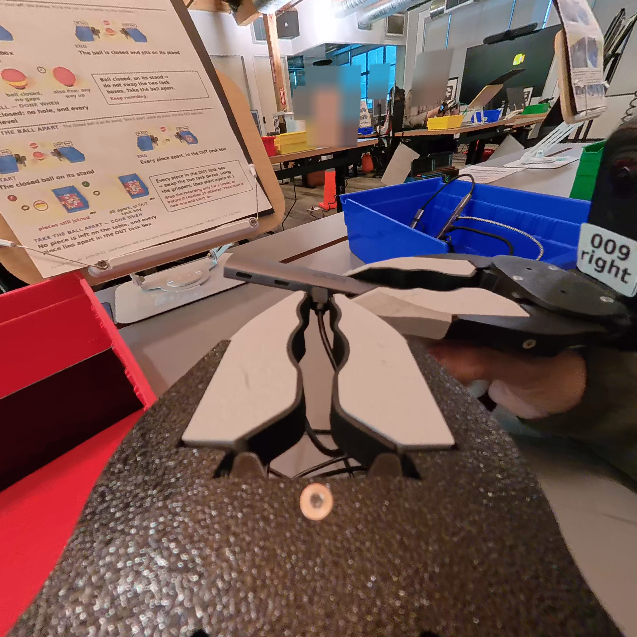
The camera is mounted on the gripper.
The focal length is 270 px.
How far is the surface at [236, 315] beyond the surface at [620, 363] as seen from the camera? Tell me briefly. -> About 9.0 inches further away.
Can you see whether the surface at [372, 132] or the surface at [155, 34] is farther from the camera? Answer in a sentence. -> I think the surface at [372, 132].
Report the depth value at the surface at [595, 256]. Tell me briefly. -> Looks like 6.2 inches.
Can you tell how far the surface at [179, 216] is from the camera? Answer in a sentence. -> Its depth is about 13.6 inches.
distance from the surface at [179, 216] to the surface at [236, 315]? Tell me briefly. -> Best guess: 5.8 inches.
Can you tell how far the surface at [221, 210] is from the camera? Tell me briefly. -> About 14.7 inches from the camera.
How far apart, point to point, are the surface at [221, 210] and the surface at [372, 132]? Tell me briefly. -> Close to 228.7 inches.
